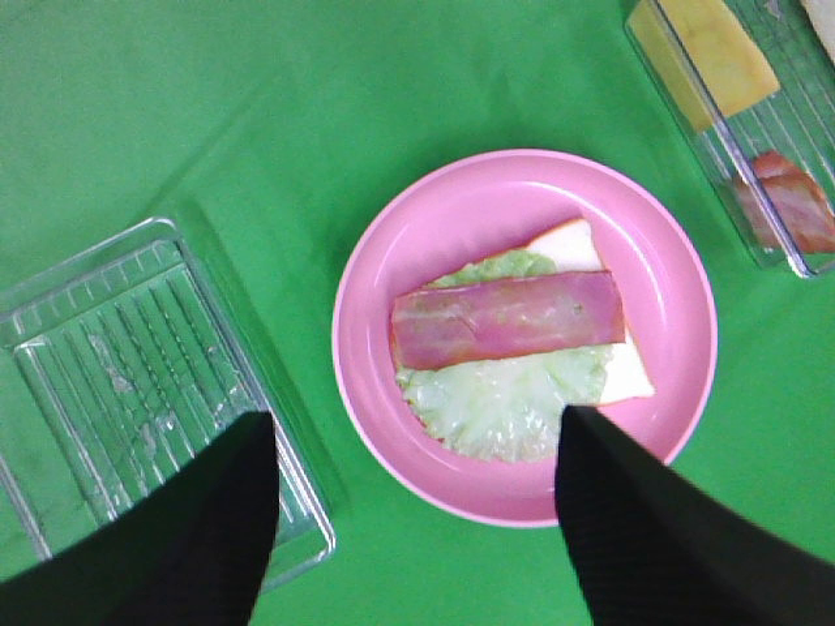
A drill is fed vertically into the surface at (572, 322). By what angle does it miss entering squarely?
2°.
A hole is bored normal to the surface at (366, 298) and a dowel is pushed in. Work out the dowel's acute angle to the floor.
50°.
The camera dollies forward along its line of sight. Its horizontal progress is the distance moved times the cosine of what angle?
88°.
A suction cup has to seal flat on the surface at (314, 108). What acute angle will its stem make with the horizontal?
90°.
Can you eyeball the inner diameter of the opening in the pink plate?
195 millimetres.
